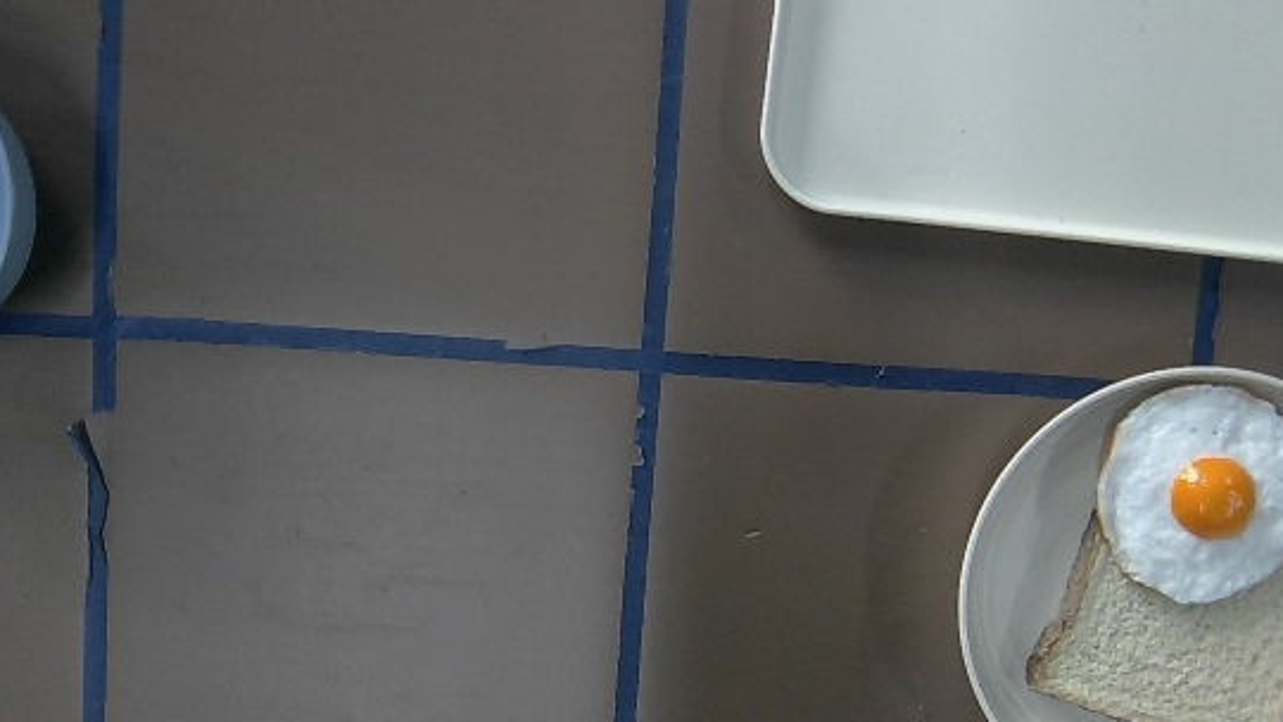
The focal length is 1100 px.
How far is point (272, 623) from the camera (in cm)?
49.4
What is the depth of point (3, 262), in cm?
43.9
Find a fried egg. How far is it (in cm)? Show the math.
Location: (1210, 478)
Edge pixels: (1157, 588), (1253, 397)
Size in pixels = √((1253 − 1157)² + (588 − 397)²) = 214 px
True size ≈ 8.9 cm
Distance = focal length × true size / size in pixels = 1100 × 8.9 / 214 = 45.7 cm
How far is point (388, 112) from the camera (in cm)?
47.2
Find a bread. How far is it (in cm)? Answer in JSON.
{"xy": [1196, 673], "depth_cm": 47.2}
